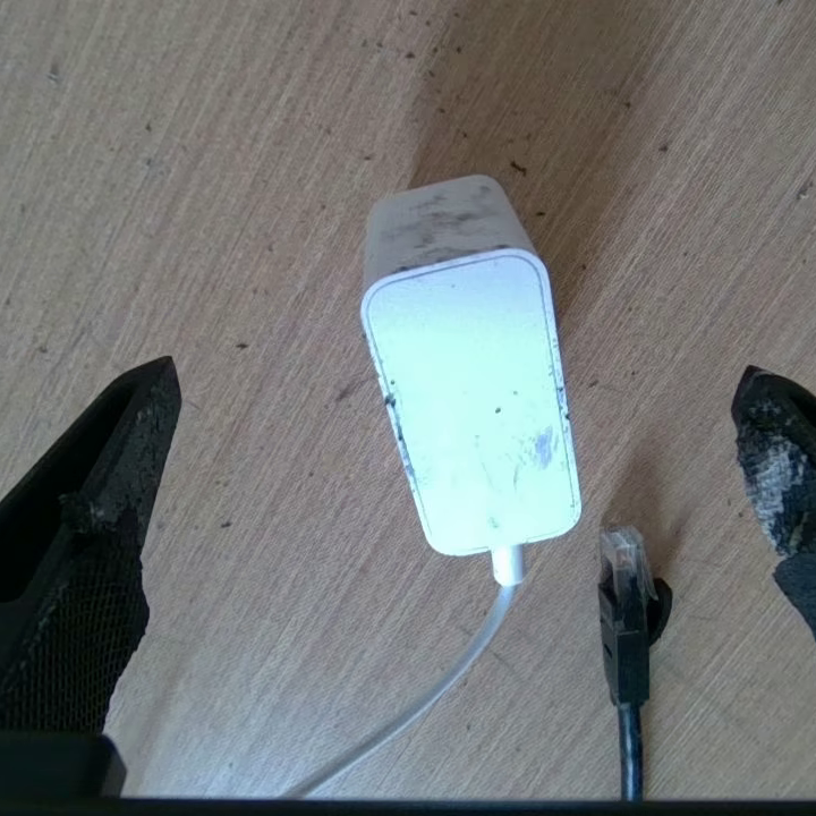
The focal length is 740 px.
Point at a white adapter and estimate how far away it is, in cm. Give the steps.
Pixel: (458, 319)
Edge pixels: (383, 391), (558, 347)
Size in the image = √((558 - 383)² + (391 - 347)²) = 180 px
Real size ≈ 2.8 cm
Distance from the camera = focal length · real size / size in the image = 740 · 2.8 / 180 = 11.5 cm
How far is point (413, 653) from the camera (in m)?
0.190
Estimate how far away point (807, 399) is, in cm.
10.3
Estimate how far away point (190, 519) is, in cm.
18.5
